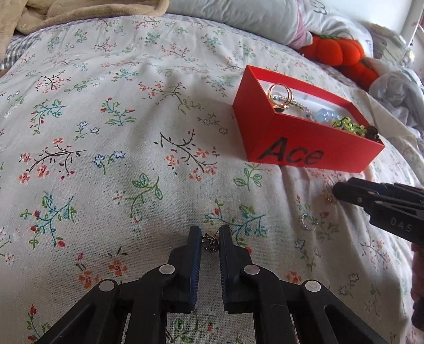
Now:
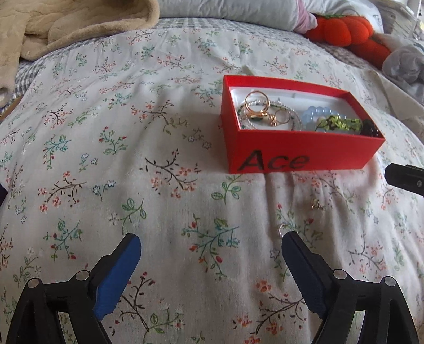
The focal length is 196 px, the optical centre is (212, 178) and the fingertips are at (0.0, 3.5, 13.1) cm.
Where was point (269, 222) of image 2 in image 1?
[290, 212]
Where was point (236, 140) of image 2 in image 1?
[268, 123]
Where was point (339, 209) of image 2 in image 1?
[345, 206]
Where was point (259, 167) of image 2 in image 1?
[278, 157]
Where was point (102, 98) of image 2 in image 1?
[105, 70]
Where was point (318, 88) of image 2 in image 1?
[327, 94]
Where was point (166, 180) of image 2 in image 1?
[184, 159]
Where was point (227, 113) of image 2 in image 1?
[250, 100]
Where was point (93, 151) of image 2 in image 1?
[93, 120]
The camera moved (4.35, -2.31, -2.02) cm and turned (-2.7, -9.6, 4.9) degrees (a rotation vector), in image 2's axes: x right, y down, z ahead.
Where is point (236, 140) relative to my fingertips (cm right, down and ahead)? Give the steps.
In image 1: (268, 123)
Lens distortion: small
Without the rotation = (268, 123) rotated by (2.7, 9.6, -4.9) degrees = (301, 103)
Parallax in x = 301 - 236 = 65 px
Pixels from centre = 301 - 212 = 89 px
Depth = (focal length × move right - pixels from centre × move ahead) / parallax = (196 × 4.35 - 89 × (-2.02)) / 65 = (852.6 - (-179.78)) / 65 = 1032.38 / 65 = 15.9 cm
Right of the camera = (x - centre x) × depth / focal length = (236 - 212) × 15.9 / 196 = 1.9 cm
Down from the camera = (y - centre y) × depth / focal length = (140 - 178) × 15.9 / 196 = -3.1 cm
From the fingertips = (right, down, depth) - fingertips = (1.9, -3.1, 15.9) - (0.0, 3.5, 13.1) = (1.9, -6.6, 2.8) cm
Between the fingers? no
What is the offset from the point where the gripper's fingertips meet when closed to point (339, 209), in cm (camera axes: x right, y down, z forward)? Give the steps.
In image 1: (345, 206)
Lens distortion: too large to triangulate
Depth ≈ 16.2 cm
Right of the camera ≈ 12.4 cm
Down from the camera ≈ 3.0 cm
From the fingertips = (right, down, depth) - fingertips = (12.4, 3.0, 16.2) - (0.0, 3.5, 13.1) = (12.4, -0.5, 3.1) cm
Between the fingers? no
